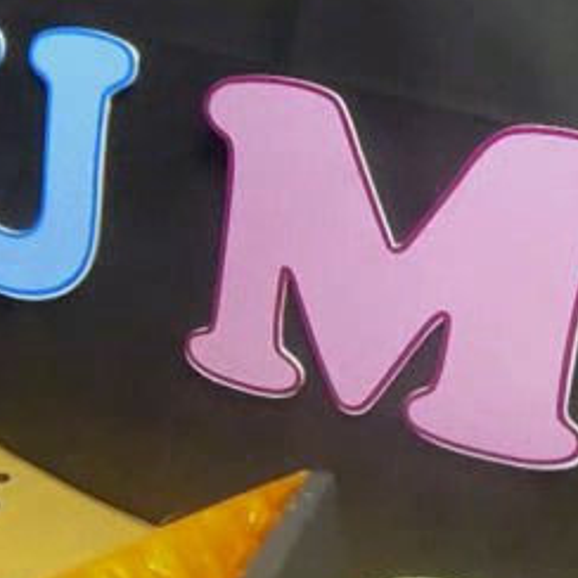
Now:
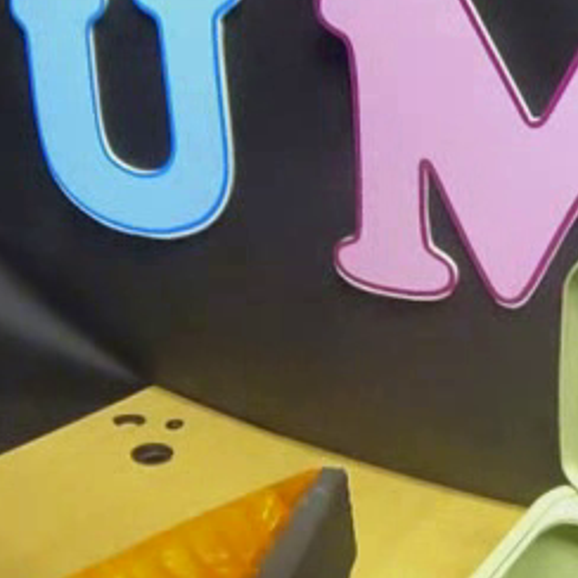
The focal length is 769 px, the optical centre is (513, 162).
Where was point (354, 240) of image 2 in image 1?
[207, 331]
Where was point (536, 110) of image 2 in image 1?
[399, 236]
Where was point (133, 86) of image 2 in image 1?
[13, 145]
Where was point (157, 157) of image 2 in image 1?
[24, 219]
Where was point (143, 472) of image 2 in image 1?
out of view
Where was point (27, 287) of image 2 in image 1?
out of view
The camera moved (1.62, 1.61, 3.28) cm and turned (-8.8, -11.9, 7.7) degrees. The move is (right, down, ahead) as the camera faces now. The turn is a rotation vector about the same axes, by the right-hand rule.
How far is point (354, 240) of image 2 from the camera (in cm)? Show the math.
Same point in image 1: (207, 331)
Lens distortion: too large to triangulate
Depth by eye ≈ 63.1 cm
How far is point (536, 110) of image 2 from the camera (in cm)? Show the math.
Same point in image 1: (399, 236)
Lens distortion: too large to triangulate
Depth by eye ≈ 53.2 cm
